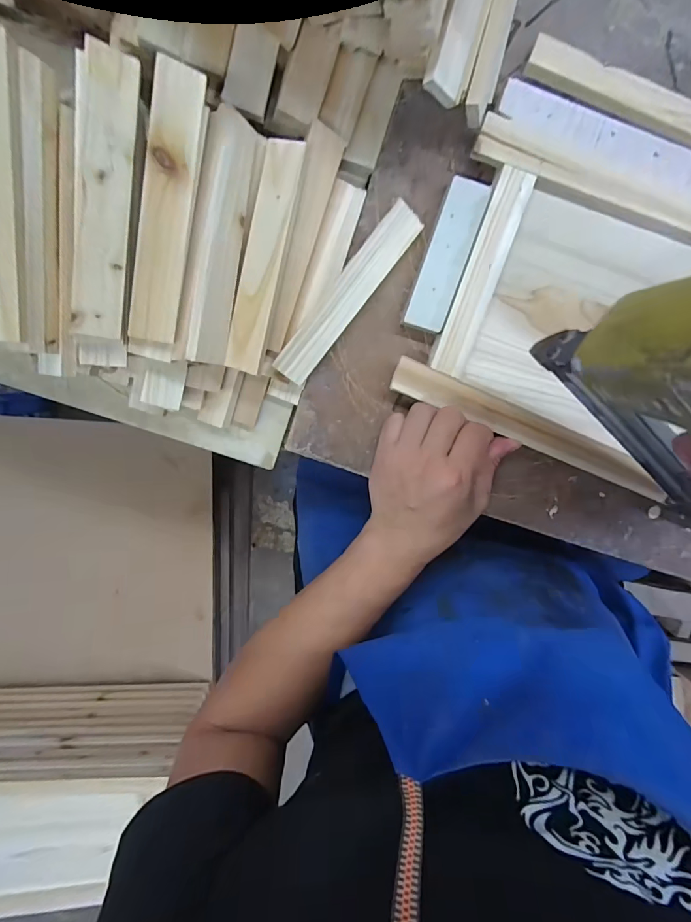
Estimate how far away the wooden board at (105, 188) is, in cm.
23.9
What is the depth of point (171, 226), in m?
0.249
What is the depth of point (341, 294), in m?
0.311
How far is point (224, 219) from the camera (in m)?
0.272
